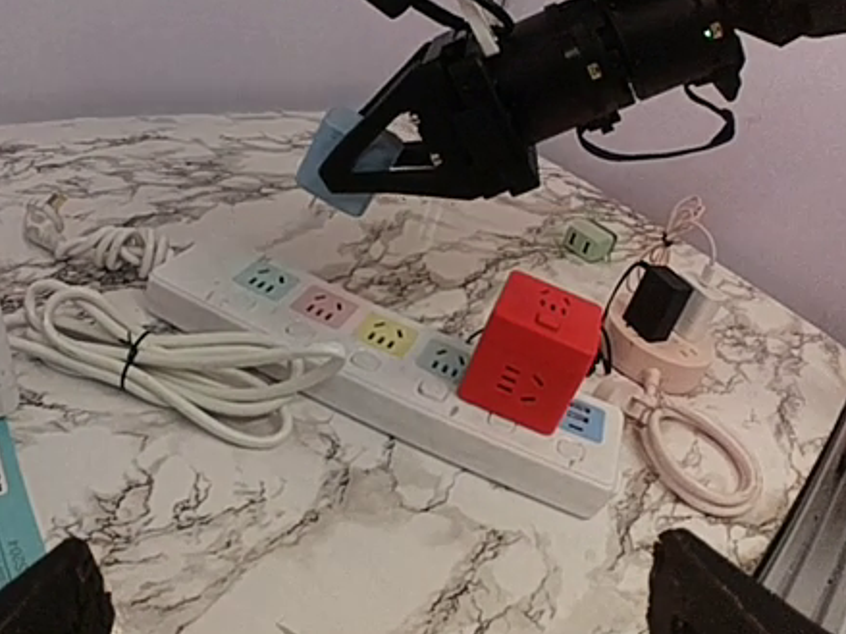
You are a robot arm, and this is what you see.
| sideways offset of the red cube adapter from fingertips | 3.3 inches to the right |
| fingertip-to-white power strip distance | 10.7 inches |
